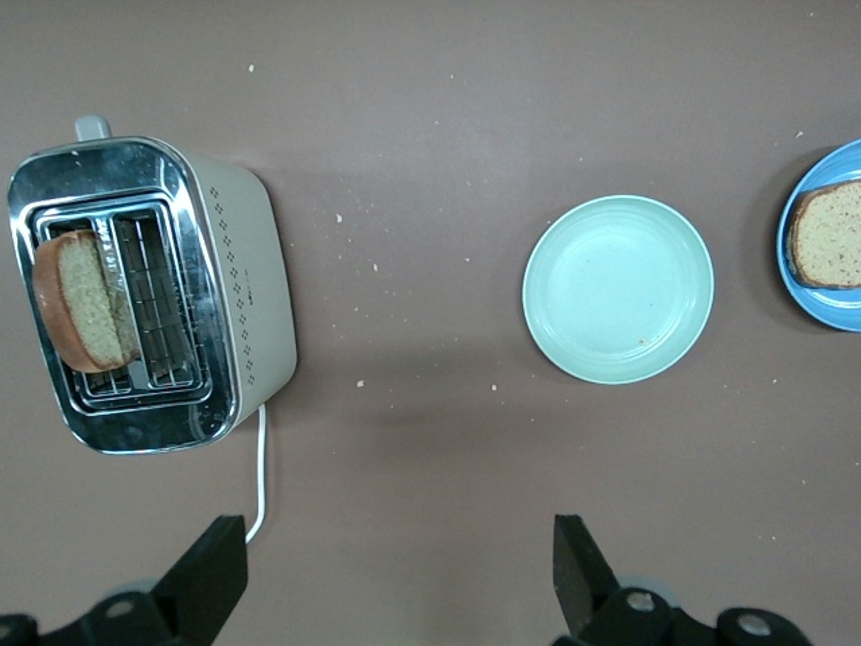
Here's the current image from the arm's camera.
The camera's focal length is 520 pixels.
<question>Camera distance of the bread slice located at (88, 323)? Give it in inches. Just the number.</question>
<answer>14.7</answer>
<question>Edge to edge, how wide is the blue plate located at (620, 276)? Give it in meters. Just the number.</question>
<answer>0.198</answer>
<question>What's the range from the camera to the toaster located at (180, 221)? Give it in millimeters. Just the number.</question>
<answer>390</answer>
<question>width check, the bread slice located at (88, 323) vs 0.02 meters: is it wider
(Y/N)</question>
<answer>Y</answer>
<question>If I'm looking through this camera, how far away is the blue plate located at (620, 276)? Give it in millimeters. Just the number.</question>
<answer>556</answer>
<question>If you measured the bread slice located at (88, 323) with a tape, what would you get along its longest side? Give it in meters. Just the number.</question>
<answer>0.099</answer>
